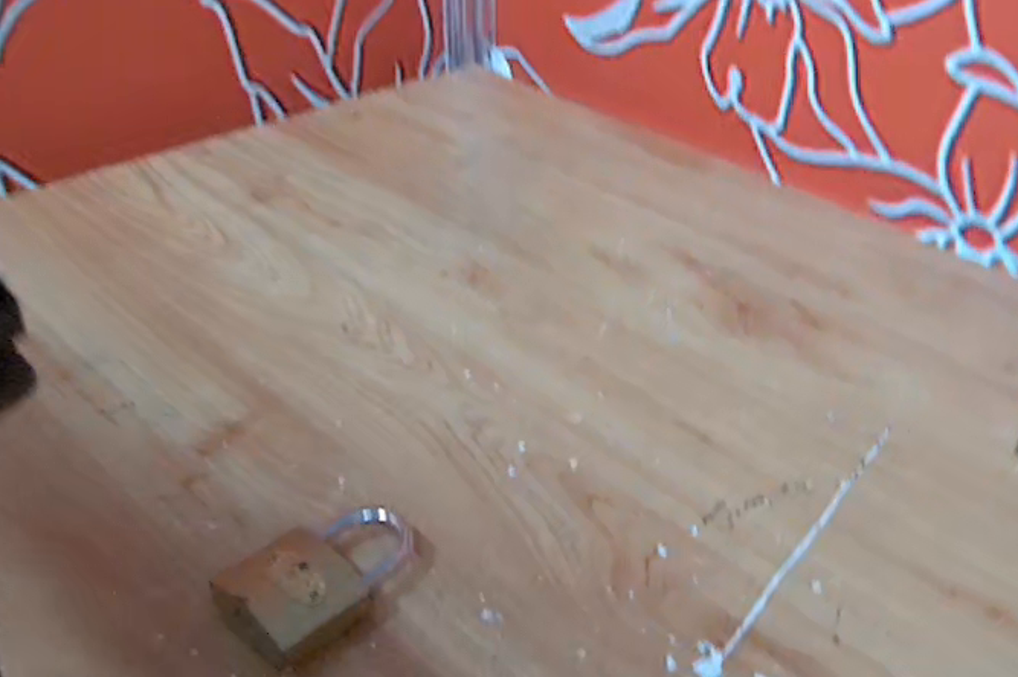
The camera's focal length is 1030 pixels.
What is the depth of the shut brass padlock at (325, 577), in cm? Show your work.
Actual size ≈ 8.0 cm
Edges: (238, 632), (408, 525)
Apparent size = √((408 - 238)² + (632 - 525)²) = 201 px
Distance from the camera = focal length · actual size / apparent size = 1030 · 8.0 / 201 = 41.0 cm
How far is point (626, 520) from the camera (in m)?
0.439
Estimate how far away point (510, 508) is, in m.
0.441
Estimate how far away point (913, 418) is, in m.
0.507
